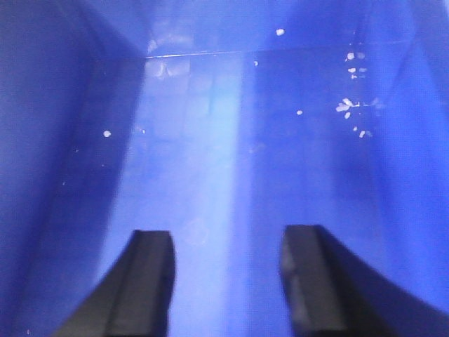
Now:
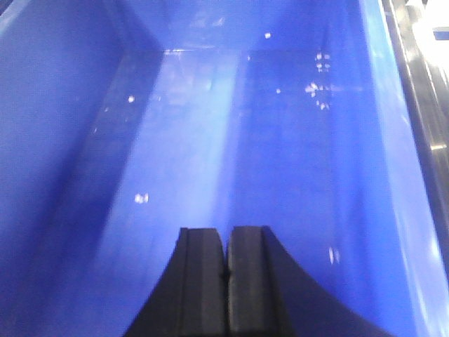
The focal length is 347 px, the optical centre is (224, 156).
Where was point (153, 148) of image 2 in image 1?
[139, 206]
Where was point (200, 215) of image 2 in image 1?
[208, 314]
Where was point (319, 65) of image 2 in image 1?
[352, 69]
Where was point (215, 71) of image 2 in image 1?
[213, 84]
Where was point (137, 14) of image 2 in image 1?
[103, 14]
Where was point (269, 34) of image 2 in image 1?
[281, 31]
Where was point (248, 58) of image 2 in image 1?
[256, 63]
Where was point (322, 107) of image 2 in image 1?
[361, 134]
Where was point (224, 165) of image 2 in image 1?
[235, 230]
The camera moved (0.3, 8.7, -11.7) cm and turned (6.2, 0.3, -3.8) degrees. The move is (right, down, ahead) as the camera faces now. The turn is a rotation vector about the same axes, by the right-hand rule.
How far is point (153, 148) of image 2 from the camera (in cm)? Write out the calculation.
Same point in image 1: (139, 206)
Lens distortion: small
Without the rotation = (139, 206) rotated by (-6.2, -0.3, 3.8) degrees = (131, 239)
Parallax in y = 239 - 148 = 91 px
Pixels from centre = 239 - 156 = 83 px
Depth = (focal length * move down - pixels from centre * move ahead) / parallax = (347 * 8.7 - 83 * (-11.7)) / 91 = (3018.9 - (-971.1)) / 91 = 3990 / 91 = 43.8 cm
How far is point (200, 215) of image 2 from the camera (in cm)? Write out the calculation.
Same point in image 1: (208, 314)
Lens distortion: small
Without the rotation = (208, 314) rotated by (-6.2, -0.3, 3.8) degrees = (193, 360)
Parallax in y = 360 - 215 = 145 px
Pixels from centre = 360 - 156 = 204 px
Depth = (focal length * move down - pixels from centre * move ahead) / parallax = (347 * 8.7 - 204 * (-11.7)) / 145 = (3018.9 - (-2386.8)) / 145 = 5405.7 / 145 = 37.3 cm
